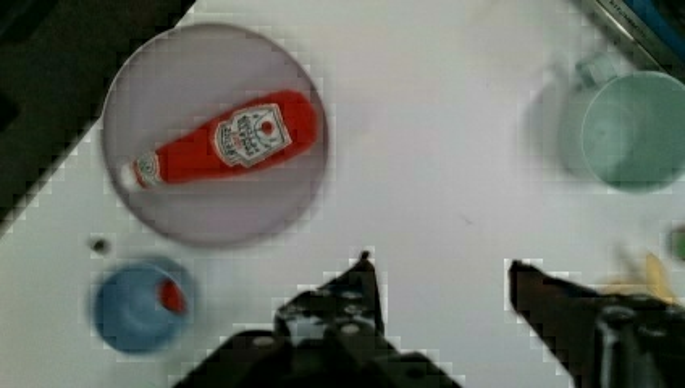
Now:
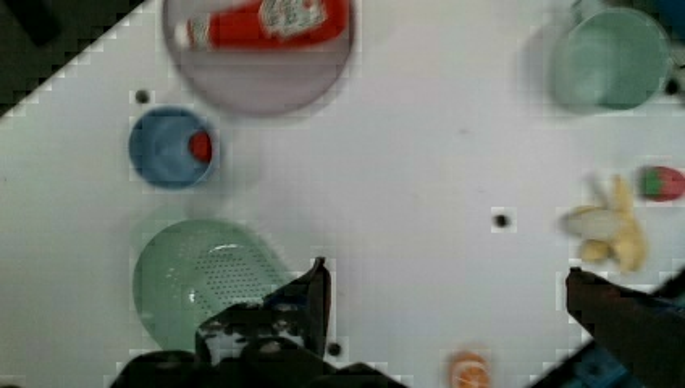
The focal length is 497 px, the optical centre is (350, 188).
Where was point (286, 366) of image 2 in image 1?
on the gripper
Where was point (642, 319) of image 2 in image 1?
on the gripper
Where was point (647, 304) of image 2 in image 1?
on the gripper
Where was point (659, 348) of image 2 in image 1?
on the gripper
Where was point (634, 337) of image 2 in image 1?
on the gripper
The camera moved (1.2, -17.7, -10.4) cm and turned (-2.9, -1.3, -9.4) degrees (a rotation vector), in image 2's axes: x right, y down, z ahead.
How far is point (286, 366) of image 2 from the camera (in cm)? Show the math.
Same point in image 1: it moves with the camera, so can't triangulate
Depth ≈ 9.5 cm
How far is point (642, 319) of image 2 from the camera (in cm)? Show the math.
Same point in image 1: it moves with the camera, so can't triangulate
Depth ≈ 12.9 cm
